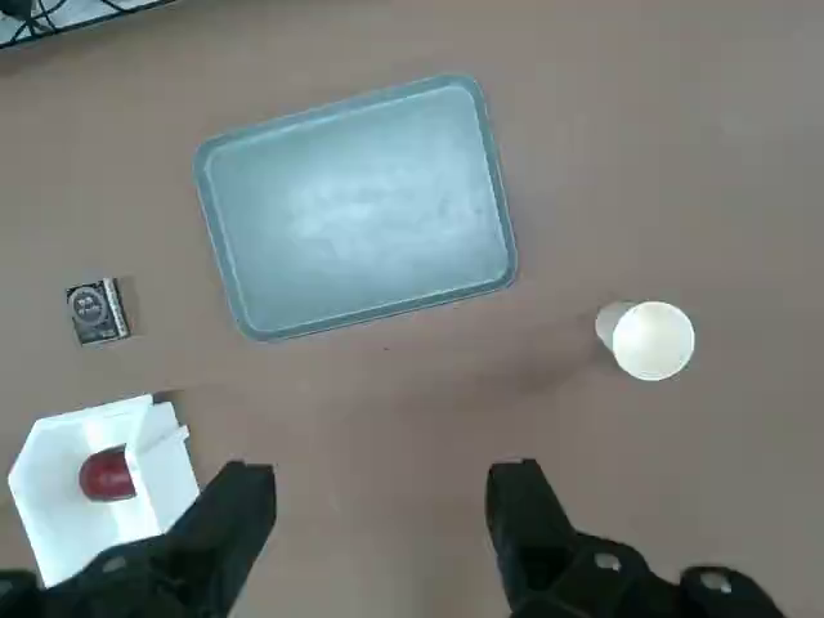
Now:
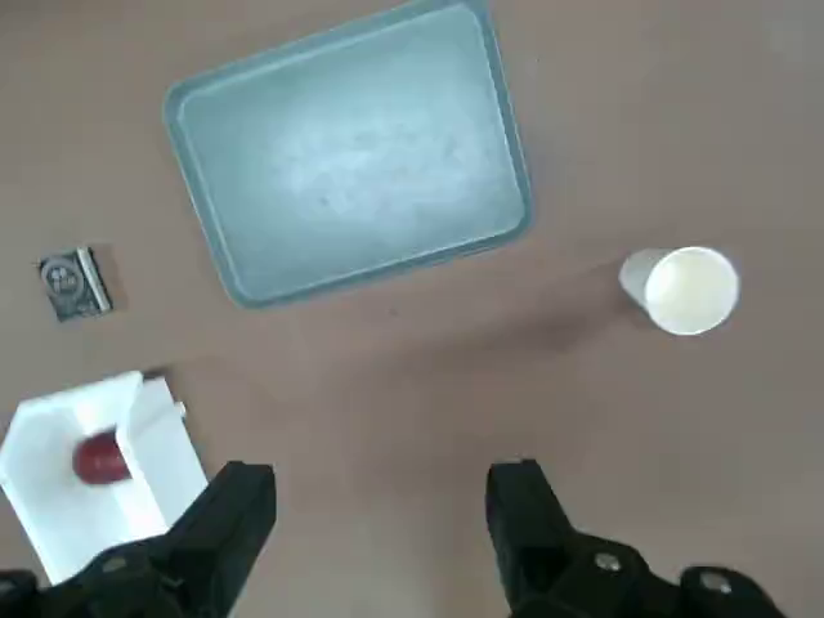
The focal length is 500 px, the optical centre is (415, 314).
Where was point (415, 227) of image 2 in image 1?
[410, 273]
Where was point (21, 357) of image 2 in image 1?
[41, 376]
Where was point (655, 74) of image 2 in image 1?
[627, 149]
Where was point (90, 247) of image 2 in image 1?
[115, 278]
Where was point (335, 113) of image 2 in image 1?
[344, 171]
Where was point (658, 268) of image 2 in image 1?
[624, 318]
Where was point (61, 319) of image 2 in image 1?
[82, 343]
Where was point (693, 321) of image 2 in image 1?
[656, 367]
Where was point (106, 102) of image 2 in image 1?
[143, 152]
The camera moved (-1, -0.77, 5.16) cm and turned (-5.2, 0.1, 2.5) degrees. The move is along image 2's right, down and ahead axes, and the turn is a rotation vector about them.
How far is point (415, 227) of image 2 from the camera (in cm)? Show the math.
Match in image 1: (410, 273)
Lens distortion: small
Without the rotation = (410, 273) rotated by (5.2, -0.1, -2.5) degrees = (406, 227)
Parallax in x = 406 - 415 = -9 px, too small to triangulate
Depth by eye ≈ 53.8 cm
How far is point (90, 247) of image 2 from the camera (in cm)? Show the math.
Match in image 1: (115, 278)
Lens distortion: small
Without the rotation = (115, 278) rotated by (5.2, -0.1, -2.5) degrees = (109, 245)
Parallax in x = 109 - 90 = 19 px
Pixels from centre = 109 - 415 = -306 px
Depth = (focal length · move right - pixels from centre · move ahead) / parallax = (500 · (-1) - (-306) · 5.16) / 19 = (-500 - (-1578.96)) / 19 = 1078.96 / 19 = 56.8 cm
